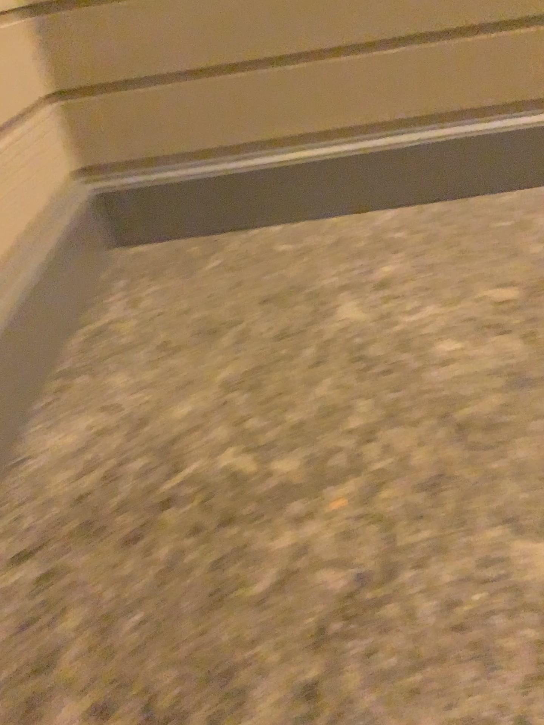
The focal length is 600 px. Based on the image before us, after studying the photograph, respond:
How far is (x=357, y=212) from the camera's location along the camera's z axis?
2.61 m

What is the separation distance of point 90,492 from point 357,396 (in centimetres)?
70

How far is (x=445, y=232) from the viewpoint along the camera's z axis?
231 cm

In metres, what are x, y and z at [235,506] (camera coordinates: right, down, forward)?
(-0.08, 0.33, 1.31)

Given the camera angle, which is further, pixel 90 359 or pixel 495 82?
pixel 495 82

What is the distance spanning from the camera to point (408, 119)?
2461 mm

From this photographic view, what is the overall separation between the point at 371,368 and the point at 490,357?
317 mm

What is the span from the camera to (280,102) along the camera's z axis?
242 cm

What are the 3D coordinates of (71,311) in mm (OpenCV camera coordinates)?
(-632, -136, 1902)

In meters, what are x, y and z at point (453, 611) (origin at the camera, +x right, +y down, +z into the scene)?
(0.31, 0.44, 1.03)

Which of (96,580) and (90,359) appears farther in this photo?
(90,359)

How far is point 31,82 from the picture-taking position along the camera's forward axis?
76.1 inches

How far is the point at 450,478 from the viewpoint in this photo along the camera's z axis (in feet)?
4.22

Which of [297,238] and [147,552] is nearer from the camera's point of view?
[147,552]

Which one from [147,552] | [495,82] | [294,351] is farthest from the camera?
[495,82]

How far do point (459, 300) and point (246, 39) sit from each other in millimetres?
1318

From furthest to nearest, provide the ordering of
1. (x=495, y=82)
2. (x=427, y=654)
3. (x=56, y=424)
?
(x=495, y=82)
(x=56, y=424)
(x=427, y=654)

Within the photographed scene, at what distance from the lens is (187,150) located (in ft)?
8.28

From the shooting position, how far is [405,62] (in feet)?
7.68

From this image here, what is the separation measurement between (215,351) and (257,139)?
1.11 m

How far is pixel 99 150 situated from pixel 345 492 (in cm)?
188

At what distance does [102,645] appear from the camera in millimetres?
1083

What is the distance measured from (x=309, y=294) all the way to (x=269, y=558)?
3.49 feet
